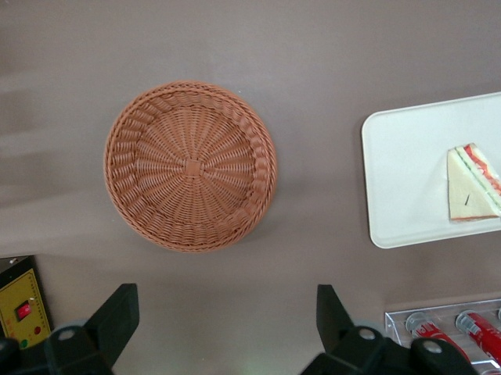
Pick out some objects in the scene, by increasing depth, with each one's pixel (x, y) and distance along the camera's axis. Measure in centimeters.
sandwich: [474, 186], 52.4 cm
round wicker basket: [189, 166], 55.5 cm
yellow control box: [24, 316], 56.5 cm
white tray: [405, 150], 56.9 cm
red soda can: [488, 337], 58.9 cm
red soda can: [419, 324], 63.7 cm
clear plastic bin: [444, 317], 64.7 cm

